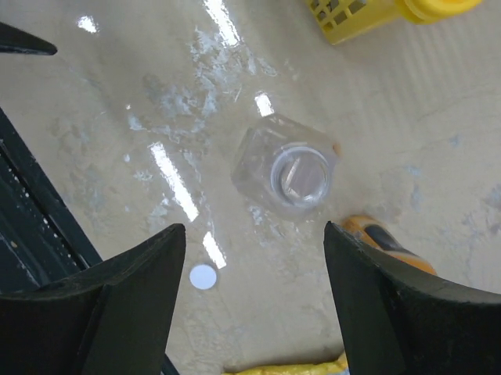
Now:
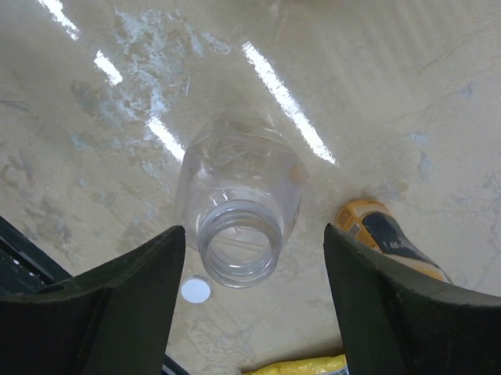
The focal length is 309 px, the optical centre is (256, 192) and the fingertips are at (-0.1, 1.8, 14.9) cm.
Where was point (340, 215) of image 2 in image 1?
[344, 225]
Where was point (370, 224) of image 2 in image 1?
[371, 232]
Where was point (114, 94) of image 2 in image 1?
[177, 90]
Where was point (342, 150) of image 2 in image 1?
[352, 170]
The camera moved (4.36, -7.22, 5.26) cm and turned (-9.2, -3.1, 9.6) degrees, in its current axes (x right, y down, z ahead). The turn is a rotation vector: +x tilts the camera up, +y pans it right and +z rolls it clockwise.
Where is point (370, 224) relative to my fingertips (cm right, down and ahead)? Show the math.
In image 1: (371, 232)
Lens distortion: small
Without the rotation = (371, 232) rotated by (9.2, 3.1, -9.6) degrees = (391, 161)
Shift in y = 161 - 224 = -63 px
Pixels from centre = 161 - 192 = -31 px
Depth = (focal length * move down - pixels from centre * move ahead) / shift = (309 * (-7.22) - (-31) * 5.26) / (-63) = (-2230.98 - (-163.06)) / (-63) = -2067.92 / (-63) = 32.8 cm
Right of the camera = (x - centre x) * depth / focal length = (370 - 256) * 32.8 / 309 = 12.1 cm
Down from the camera = (y - centre y) * depth / focal length = (224 - 192) * 32.8 / 309 = 3.4 cm
From the fingertips = (right, down, depth) - fingertips = (12.1, 3.4, 32.8) - (-0.1, 1.8, 14.9) = (12.2, 1.6, 17.9) cm
Between the fingers? no
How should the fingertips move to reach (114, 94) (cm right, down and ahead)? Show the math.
In image 1: (177, 90)
Lens distortion: small
Without the rotation = (177, 90) rotated by (9.2, 3.1, -9.6) degrees = (169, 48)
Shift in x = 169 - 114 = 55 px
Pixels from centre = 169 - 256 = -87 px
Depth = (focal length * move right - pixels from centre * move ahead) / shift = (309 * 4.36 - (-87) * 5.26) / 55 = (1347.24 - (-457.62)) / 55 = 1804.86 / 55 = 32.8 cm
Right of the camera ≈ -15.3 cm
Down from the camera ≈ -10.6 cm
From the fingertips = (right, down, depth) - fingertips = (-15.3, -10.6, 32.8) - (-0.1, 1.8, 14.9) = (-15.2, -12.4, 17.9) cm
Between the fingers? no
